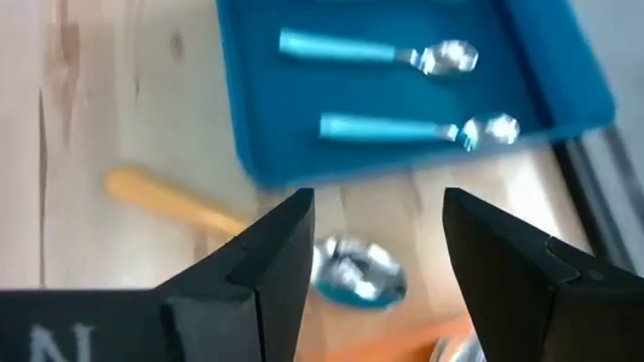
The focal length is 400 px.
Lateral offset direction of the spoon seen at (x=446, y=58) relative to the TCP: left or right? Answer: right
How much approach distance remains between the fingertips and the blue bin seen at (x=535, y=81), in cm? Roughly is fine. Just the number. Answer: 23
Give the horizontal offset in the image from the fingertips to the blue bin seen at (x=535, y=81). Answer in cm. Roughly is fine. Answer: 14 right
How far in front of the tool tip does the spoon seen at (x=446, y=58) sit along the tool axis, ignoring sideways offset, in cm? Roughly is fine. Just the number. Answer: 22
